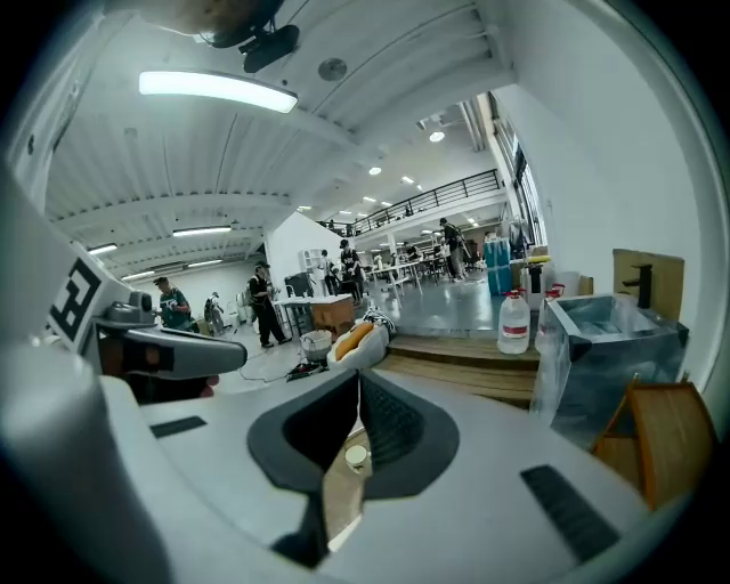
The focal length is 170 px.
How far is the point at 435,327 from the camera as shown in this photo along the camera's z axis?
1.854 meters

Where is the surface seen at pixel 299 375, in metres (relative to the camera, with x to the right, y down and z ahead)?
(-0.695, 0.990, 1.686)

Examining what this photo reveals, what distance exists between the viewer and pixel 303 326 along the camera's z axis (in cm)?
355.8

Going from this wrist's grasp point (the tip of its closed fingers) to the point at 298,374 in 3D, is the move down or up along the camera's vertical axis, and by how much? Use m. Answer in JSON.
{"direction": "down", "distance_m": 0.934}

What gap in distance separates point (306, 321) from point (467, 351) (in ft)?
9.948

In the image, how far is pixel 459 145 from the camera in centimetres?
471.9

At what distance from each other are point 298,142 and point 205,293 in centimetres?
573.0

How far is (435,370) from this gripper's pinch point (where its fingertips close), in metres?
1.617

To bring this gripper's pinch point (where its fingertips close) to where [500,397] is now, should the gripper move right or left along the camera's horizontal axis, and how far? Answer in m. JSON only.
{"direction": "right", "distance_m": 0.948}

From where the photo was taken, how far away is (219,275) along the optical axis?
4.991 meters

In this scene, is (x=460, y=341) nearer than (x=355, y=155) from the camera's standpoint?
Yes

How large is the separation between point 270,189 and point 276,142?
122.2 cm

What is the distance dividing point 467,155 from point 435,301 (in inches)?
231.14

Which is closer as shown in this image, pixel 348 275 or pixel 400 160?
pixel 348 275

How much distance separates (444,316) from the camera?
83.88 inches

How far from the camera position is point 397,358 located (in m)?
1.746

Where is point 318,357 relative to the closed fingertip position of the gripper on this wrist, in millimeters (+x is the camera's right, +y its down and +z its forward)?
(-539, 840, 1883)

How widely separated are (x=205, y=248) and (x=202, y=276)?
3.669 feet

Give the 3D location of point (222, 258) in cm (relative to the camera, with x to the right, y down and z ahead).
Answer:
(-495.1, -94.3, 506.4)

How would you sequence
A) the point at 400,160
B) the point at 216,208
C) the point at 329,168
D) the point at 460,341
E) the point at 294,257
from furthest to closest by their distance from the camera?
the point at 400,160
the point at 294,257
the point at 216,208
the point at 329,168
the point at 460,341

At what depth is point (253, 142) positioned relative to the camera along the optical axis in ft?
4.693

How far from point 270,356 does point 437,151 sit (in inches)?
312.23

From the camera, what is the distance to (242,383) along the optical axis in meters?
1.802

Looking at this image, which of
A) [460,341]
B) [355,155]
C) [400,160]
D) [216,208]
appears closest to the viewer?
[460,341]

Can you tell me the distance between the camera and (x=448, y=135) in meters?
4.468

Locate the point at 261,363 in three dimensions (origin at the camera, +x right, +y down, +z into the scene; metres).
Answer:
(-1.604, 1.239, 2.357)

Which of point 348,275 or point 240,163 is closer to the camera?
point 240,163
